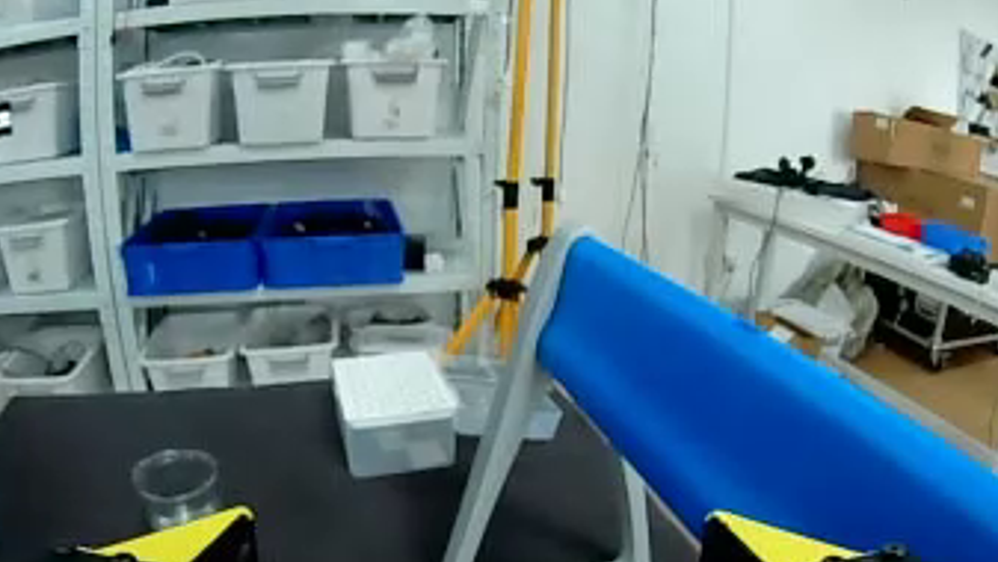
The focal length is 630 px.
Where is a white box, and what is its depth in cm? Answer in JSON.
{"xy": [395, 400], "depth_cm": 56.7}
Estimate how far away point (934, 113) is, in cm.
282.8
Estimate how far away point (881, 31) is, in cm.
272.5
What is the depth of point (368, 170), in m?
2.27
